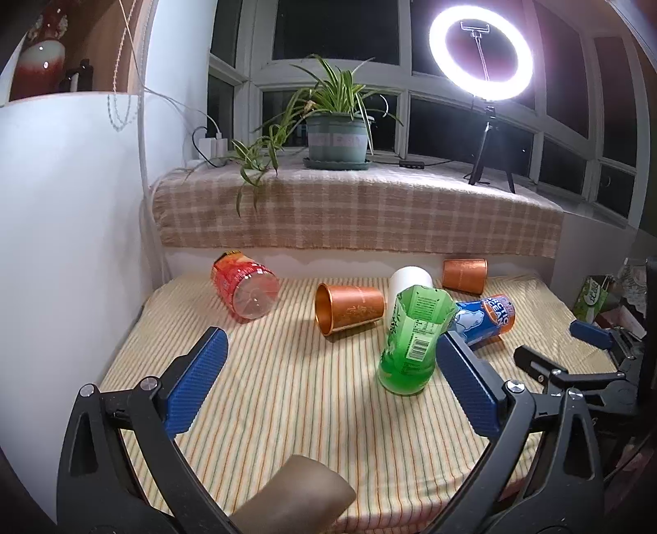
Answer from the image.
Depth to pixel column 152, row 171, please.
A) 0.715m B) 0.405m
B
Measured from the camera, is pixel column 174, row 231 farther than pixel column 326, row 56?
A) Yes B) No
B
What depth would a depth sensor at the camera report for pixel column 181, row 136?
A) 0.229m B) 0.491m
B
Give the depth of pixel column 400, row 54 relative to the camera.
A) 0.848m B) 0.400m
A
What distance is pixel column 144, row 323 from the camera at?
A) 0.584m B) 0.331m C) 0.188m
B
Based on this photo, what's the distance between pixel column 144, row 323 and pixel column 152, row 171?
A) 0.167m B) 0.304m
B
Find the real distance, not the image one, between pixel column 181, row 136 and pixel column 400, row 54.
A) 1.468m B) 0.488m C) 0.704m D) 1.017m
D
